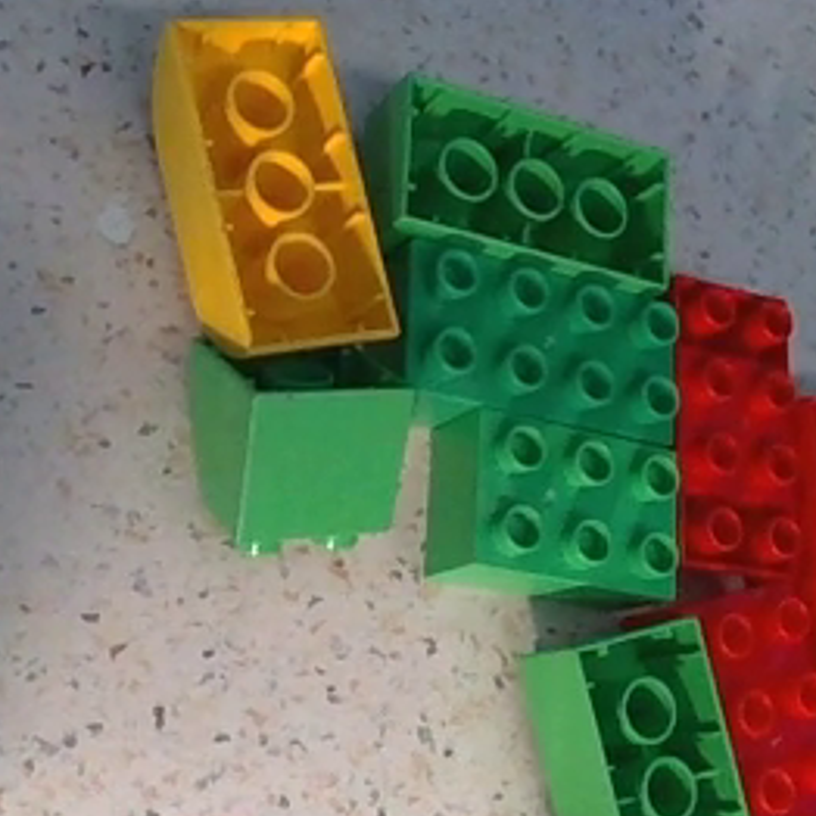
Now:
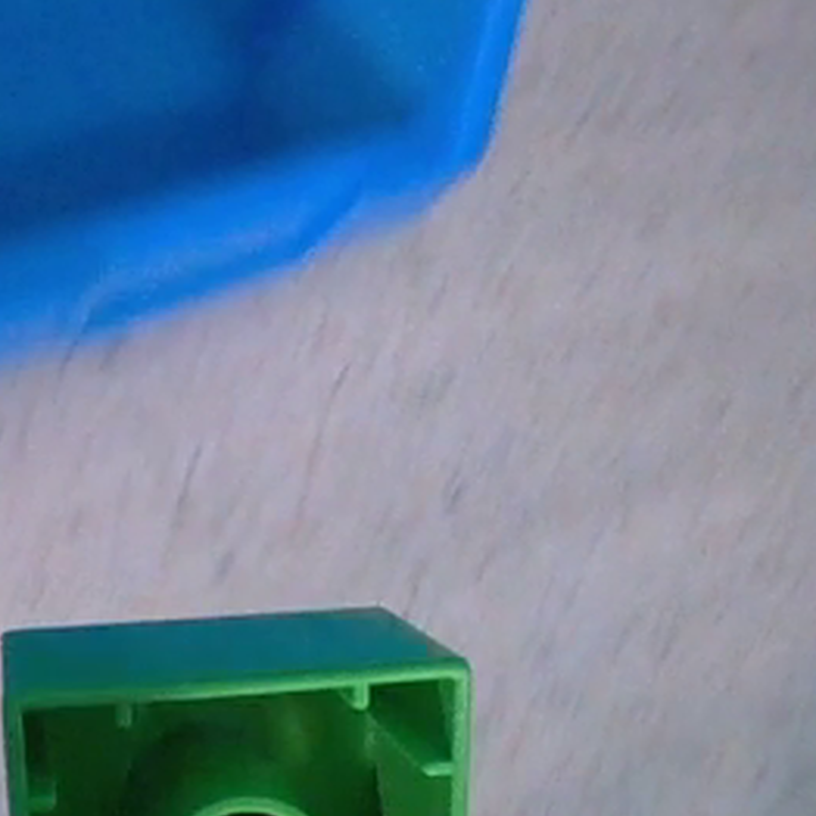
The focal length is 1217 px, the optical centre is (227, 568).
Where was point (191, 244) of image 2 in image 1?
out of view
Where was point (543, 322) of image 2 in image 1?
out of view
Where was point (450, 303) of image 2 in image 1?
out of view
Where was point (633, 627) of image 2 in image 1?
out of view
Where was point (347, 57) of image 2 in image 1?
out of view
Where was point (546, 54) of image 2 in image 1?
out of view
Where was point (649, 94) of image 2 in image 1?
out of view
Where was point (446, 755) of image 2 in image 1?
moved
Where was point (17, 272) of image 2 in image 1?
out of view
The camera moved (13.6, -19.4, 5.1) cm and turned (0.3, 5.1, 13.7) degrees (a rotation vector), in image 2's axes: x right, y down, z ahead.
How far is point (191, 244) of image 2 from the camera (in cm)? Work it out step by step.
In image 1: out of view, so can't triangulate
Depth ≈ 26.3 cm
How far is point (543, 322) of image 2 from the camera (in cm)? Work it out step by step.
In image 1: out of view, so can't triangulate
Depth ≈ 36.5 cm
